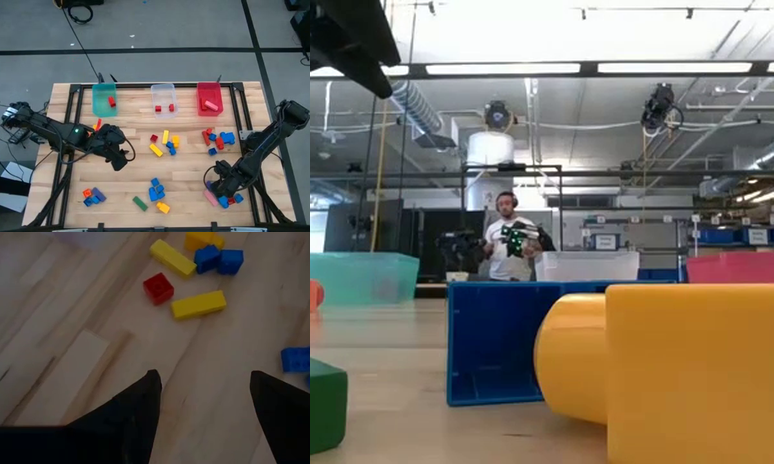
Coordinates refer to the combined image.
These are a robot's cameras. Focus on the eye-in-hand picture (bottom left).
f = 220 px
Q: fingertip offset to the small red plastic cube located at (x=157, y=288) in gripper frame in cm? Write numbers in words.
left: five centimetres, up: two centimetres, forward: twenty-two centimetres
